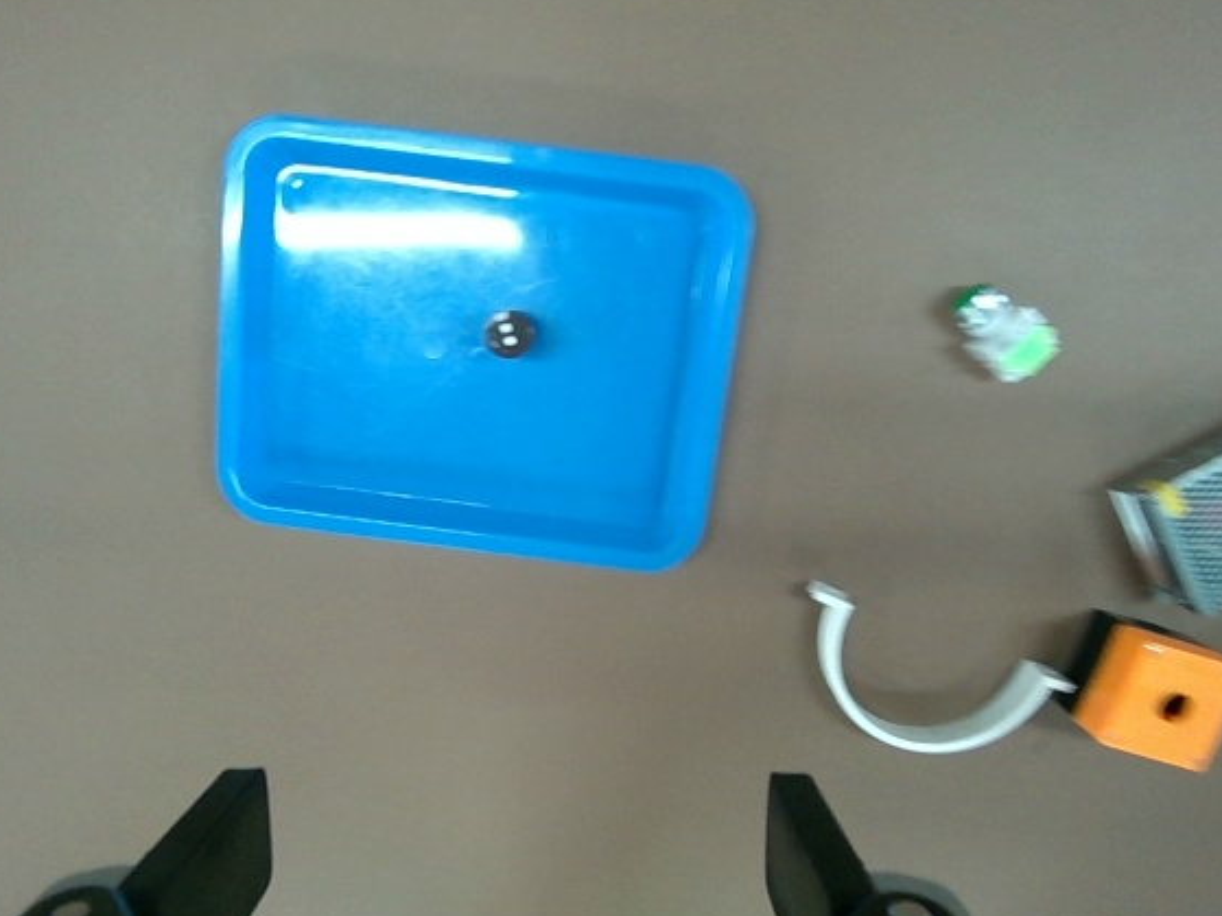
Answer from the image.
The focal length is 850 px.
(1) Check whether the blue tray measures more than 200 mm from side to side.
[A] No
[B] Yes
Solution: [B] Yes
(2) i need the depth for the blue tray
[A] 587 mm
[B] 859 mm
Solution: [A] 587 mm
